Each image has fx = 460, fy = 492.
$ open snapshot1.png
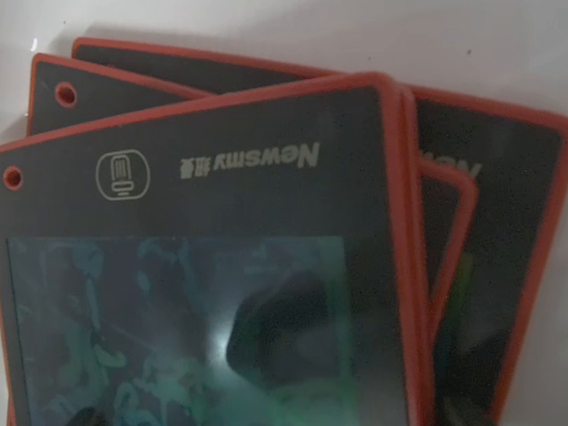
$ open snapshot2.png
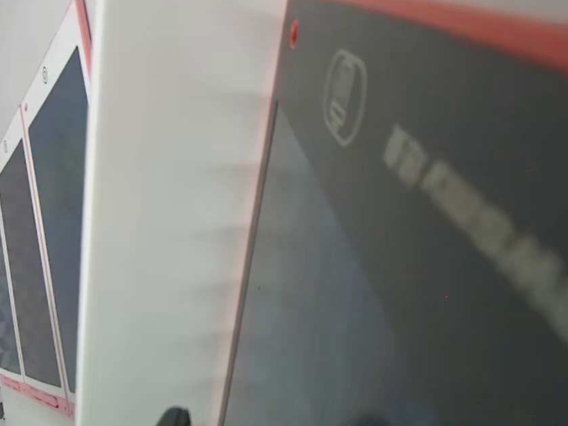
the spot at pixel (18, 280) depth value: 46.6 centimeters
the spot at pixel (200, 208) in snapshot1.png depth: 10.0 centimeters
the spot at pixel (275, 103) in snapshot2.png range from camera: 13.3 centimeters
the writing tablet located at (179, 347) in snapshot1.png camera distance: 10.6 centimeters
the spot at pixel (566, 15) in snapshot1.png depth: 9.8 centimeters
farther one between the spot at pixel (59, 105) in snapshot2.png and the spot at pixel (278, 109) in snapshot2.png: the spot at pixel (59, 105) in snapshot2.png
